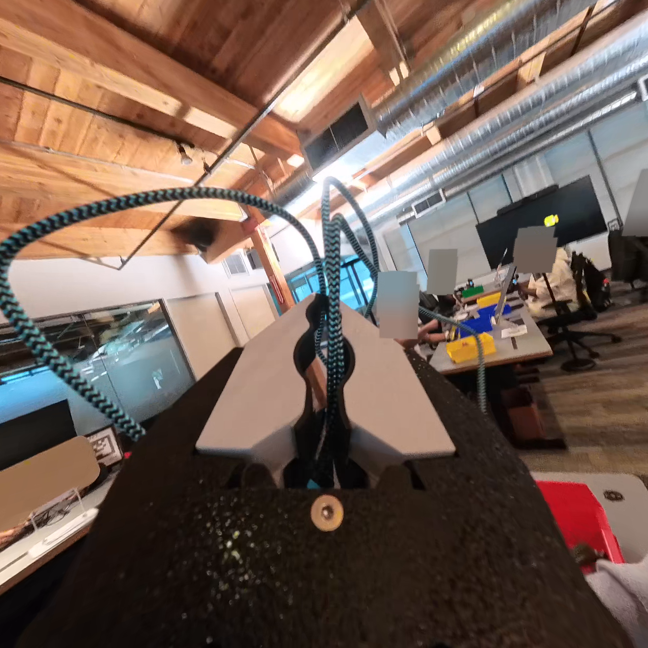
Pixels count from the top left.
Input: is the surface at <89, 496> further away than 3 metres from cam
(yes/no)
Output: No.
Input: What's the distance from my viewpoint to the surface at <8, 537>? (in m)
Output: 1.3
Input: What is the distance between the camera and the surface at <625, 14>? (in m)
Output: 3.3
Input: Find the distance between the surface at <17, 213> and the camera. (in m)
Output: 2.8
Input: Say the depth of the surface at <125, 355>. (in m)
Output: 3.5
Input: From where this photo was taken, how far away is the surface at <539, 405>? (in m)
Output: 2.2
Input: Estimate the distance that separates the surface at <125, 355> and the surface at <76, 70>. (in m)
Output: 2.9
